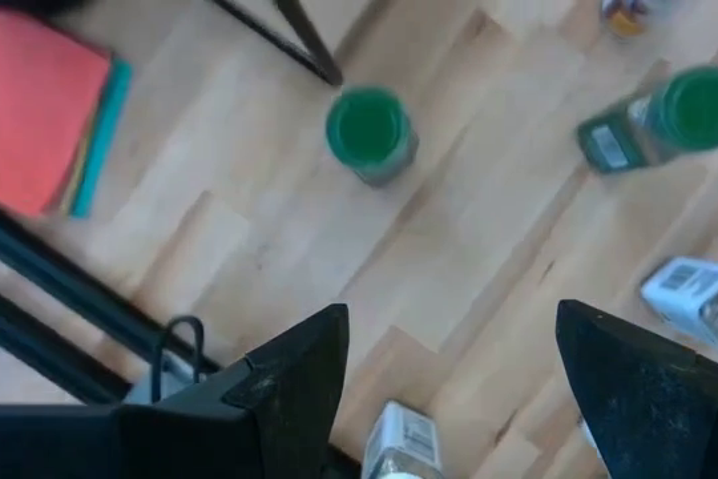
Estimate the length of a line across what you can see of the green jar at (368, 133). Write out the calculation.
Actual size ≈ 4.3 cm
Opposite edges: (339, 160), (402, 104)
Apparent size = √((402 − 339)² + (160 − 104)²) = 84 px
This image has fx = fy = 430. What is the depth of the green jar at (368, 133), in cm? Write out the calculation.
Distance from the camera = focal length × actual size ÷ apparent size = 430 × 4.3 ÷ 84 = 22.0 cm
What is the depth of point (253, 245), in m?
0.333
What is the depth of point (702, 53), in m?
0.320
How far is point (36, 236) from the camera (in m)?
0.332
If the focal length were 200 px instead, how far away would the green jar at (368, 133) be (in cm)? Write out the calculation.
Distance from the camera = focal length × actual size ÷ apparent size = 200 × 4.3 ÷ 84 = 10.2 cm
